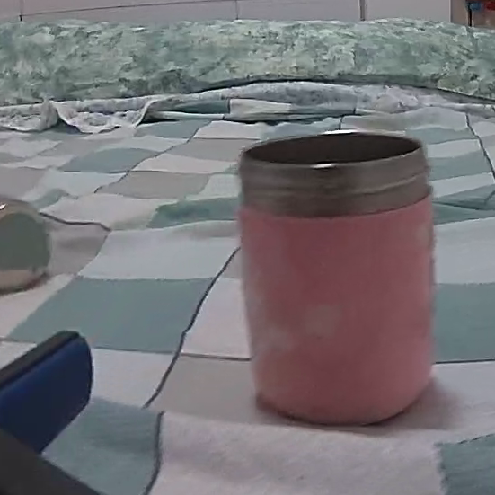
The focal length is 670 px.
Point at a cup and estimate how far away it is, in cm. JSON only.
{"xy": [337, 219], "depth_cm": 24.5}
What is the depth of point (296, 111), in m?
1.049
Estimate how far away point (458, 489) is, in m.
0.192
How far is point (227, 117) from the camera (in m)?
1.043
